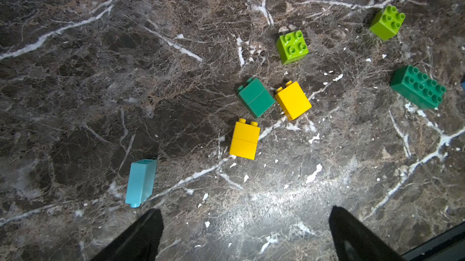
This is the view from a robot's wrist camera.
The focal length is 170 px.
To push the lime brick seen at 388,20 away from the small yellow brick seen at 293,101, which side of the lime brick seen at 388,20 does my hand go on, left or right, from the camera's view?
left

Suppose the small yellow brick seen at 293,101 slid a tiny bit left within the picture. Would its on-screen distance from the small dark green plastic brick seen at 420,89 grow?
yes

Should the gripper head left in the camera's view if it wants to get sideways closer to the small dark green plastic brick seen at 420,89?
no

